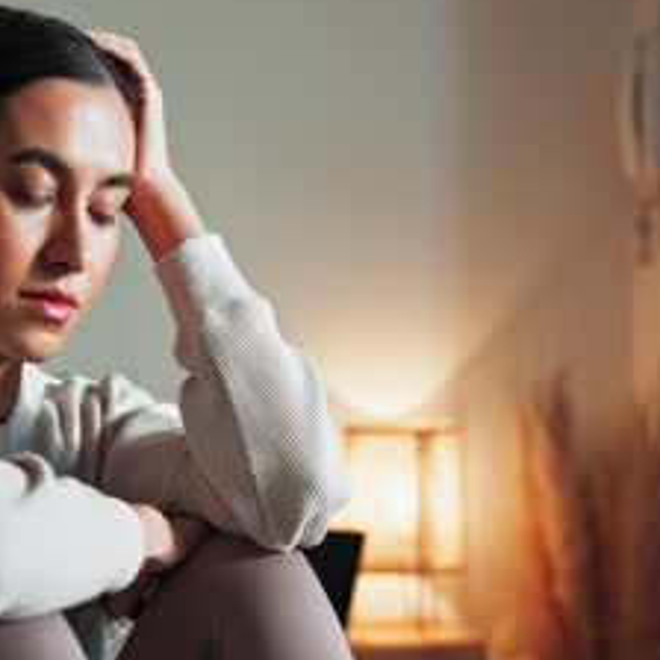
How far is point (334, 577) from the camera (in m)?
2.822
